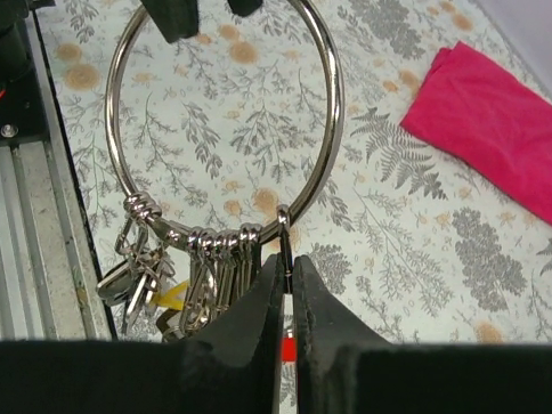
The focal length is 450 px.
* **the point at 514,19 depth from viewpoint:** 29.7 inches
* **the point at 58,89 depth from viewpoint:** 19.9 inches
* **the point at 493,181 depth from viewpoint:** 22.6 inches
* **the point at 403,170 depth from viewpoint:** 21.9 inches
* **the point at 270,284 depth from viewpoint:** 4.4 inches
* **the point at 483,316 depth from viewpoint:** 19.0 inches
